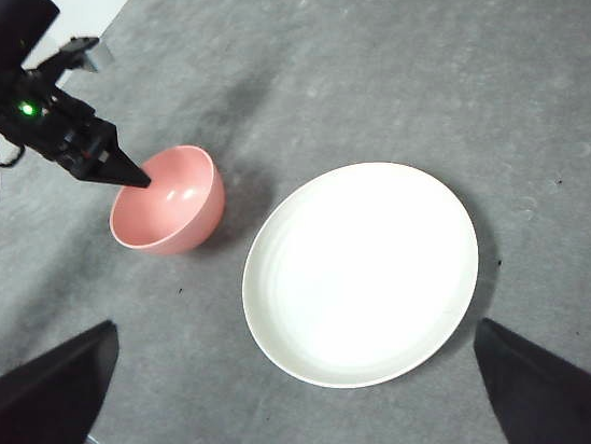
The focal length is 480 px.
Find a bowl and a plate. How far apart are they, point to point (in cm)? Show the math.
Bowl: at (169, 204), depth ≈ 54.2 cm
Plate: at (360, 271), depth ≈ 41.5 cm
Difference across the image ≈ 20.5 cm
Depth difference = 54.2 − 41.5 = 12.7 cm
Distance = √(difference across the image² + depth difference²) = √(20.5² + 12.7²) = 24.1 cm
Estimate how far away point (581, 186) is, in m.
0.38
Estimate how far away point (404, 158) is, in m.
0.47
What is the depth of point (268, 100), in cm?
60.0
